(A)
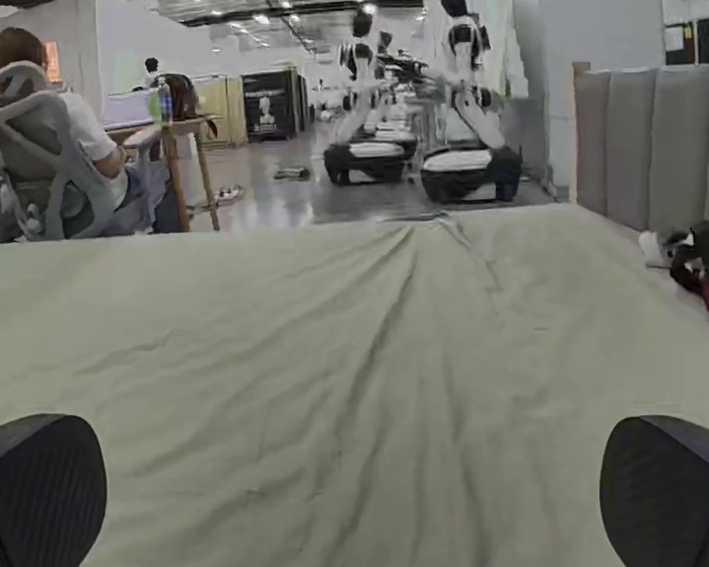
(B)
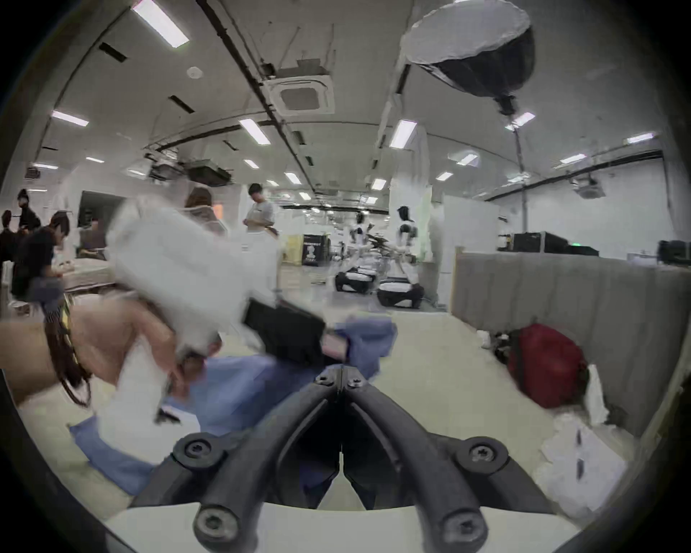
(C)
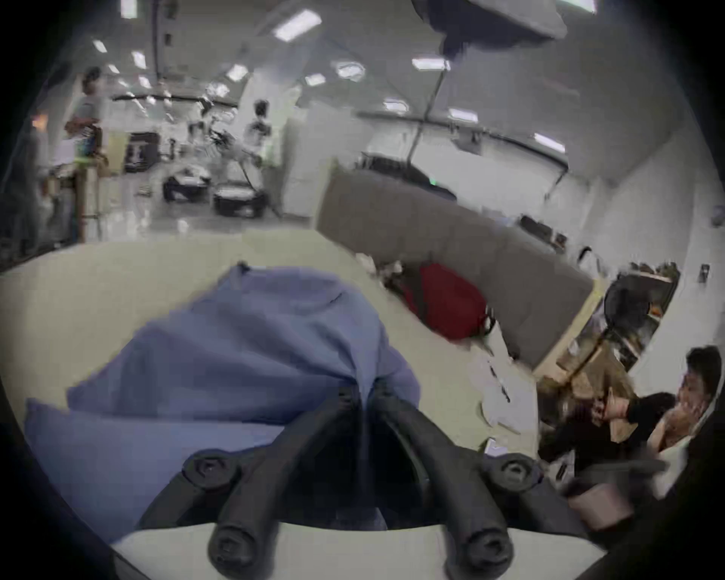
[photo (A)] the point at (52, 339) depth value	0.597m.
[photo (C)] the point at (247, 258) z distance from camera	0.516m.
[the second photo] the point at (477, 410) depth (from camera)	0.300m.
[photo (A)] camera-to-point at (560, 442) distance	0.380m.
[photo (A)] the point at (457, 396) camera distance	0.464m.
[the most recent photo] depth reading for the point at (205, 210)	2.065m.
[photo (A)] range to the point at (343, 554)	0.299m.
